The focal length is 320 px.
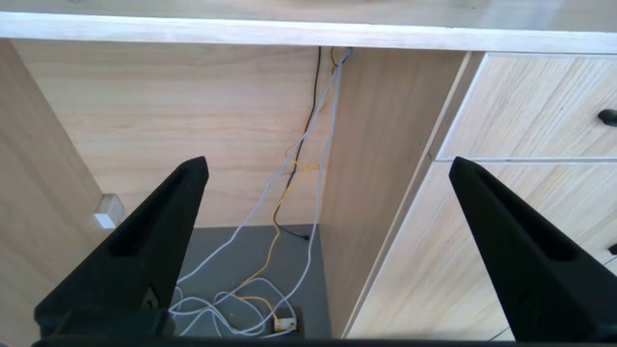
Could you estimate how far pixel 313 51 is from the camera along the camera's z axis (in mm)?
753

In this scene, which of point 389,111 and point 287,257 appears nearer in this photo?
point 389,111

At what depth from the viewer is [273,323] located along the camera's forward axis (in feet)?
3.32

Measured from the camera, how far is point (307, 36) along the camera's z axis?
264 millimetres

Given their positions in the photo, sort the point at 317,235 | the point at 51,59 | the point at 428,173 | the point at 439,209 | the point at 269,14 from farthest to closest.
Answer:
the point at 317,235, the point at 51,59, the point at 439,209, the point at 428,173, the point at 269,14

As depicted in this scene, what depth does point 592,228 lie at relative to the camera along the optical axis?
55.9cm

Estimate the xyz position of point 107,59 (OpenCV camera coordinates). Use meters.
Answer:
(-0.468, -0.293, 0.736)

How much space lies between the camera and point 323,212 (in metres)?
1.10

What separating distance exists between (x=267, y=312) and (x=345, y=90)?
0.74 meters

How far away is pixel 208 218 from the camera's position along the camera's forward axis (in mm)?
1182

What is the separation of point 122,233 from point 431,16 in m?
0.29

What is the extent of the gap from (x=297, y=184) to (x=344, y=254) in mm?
351

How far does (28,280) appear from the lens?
2.482 feet

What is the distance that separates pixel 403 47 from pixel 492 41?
0.08m

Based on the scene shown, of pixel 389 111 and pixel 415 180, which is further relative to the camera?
pixel 389 111

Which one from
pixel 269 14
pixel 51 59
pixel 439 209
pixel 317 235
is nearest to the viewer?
pixel 269 14

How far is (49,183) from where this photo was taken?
0.81 meters

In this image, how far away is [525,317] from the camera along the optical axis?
8.6 cm

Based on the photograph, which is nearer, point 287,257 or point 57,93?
point 57,93

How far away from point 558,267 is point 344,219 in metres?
0.71

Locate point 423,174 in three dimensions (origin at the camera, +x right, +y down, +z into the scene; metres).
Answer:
(0.144, -0.011, 0.392)

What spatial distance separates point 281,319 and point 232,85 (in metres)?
0.72

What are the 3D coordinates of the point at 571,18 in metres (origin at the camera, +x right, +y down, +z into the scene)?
(0.237, -0.149, 0.282)
